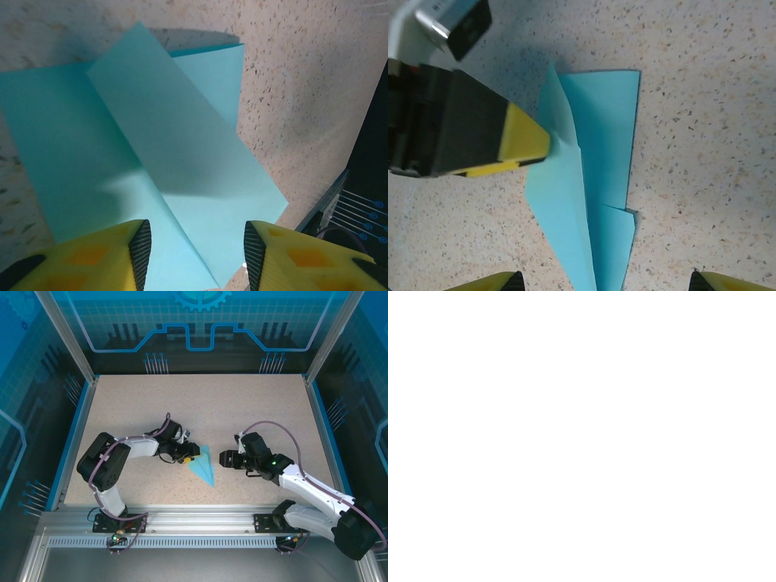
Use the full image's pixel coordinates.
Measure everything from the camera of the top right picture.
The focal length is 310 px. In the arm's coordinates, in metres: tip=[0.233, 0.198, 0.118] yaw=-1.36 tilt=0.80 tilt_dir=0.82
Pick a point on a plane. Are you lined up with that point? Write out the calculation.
Plane: pixel (605, 131)
Where the gripper would land if lowered straight down: (697, 256)
Error right in the picture ≈ -0.062 m
Error up in the picture ≈ 0.088 m
Picture right, in the arm's axes = (cos(yaw), sin(yaw)) = (cos(-1.36), sin(-1.36)) = (0.209, -0.978)
Picture up, in the arm's axes = (-sin(yaw), cos(yaw)) = (0.978, 0.209)
Move = error right * picture right + error up * picture up = -0.062 * (0.209, -0.978) + 0.088 * (0.978, 0.209) = (0.073, 0.079) m
Target = tip + move = (0.233, 0.198) + (0.073, 0.079) = (0.306, 0.277) m
Distance to move = sqrt(0.073^2 + 0.079^2) = 0.108 m
Lined up (within 0.02 m)? 0.108 >= 0.02, so no
